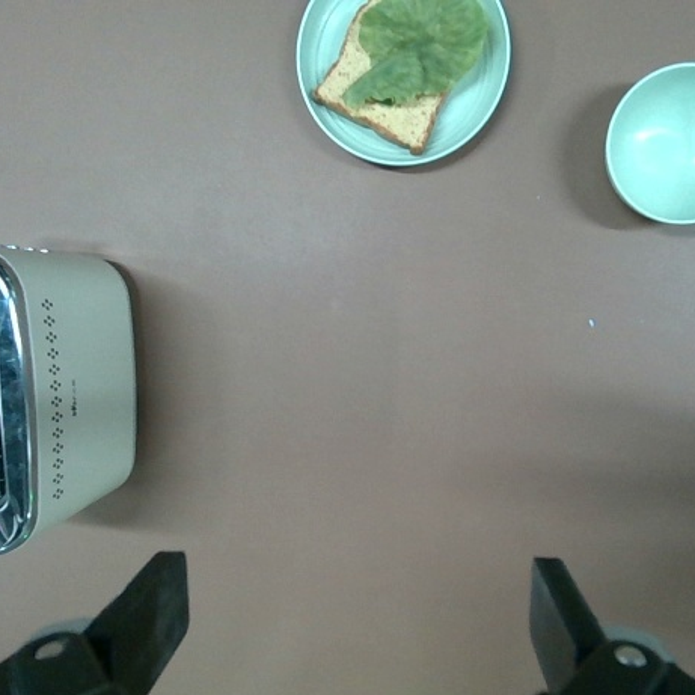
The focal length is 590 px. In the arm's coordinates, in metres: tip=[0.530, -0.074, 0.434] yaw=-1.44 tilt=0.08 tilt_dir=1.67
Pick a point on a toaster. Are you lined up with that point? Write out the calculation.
Toaster: at (21, 365)
Going straight down, the gripper lands at: (420, 391)
Error right in the image ≈ -0.298 m
Error up in the image ≈ 0.044 m
Image right, in the arm's axes = (cos(yaw), sin(yaw)) = (cos(-1.44), sin(-1.44)) = (0.130, -0.991)
Image up, in the arm's axes = (-sin(yaw), cos(yaw)) = (0.991, 0.130)
Move = error right × image right + error up × image up = -0.298 × (0.130, -0.991) + 0.044 × (0.991, 0.130) = (0.005, 0.301) m
New position = tip + move = (0.530, -0.074) + (0.005, 0.301) = (0.535, 0.227) m
Length of the move = √(0.005² + 0.301²) = 0.301 m
Lined up (within 0.02 m)? 0.301 ≥ 0.02, so no
